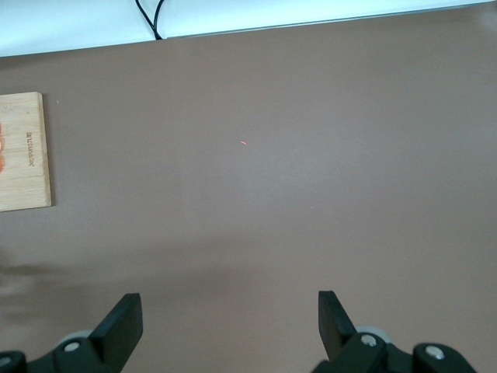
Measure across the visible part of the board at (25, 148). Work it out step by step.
Real size ≈ 23.8 cm
Edges: (25, 93), (25, 208)
Apparent size = 208 - 93 = 115 px
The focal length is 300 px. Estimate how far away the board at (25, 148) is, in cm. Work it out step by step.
Depth = focal length × real size / apparent size = 300 × 23.8 / 115 = 62.1 cm
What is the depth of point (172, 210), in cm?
62.1
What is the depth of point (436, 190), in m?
0.62
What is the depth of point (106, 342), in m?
0.11
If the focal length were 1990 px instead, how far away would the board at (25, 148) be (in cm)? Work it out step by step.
Depth = focal length × real size / apparent size = 1990 × 23.8 / 115 = 411.8 cm
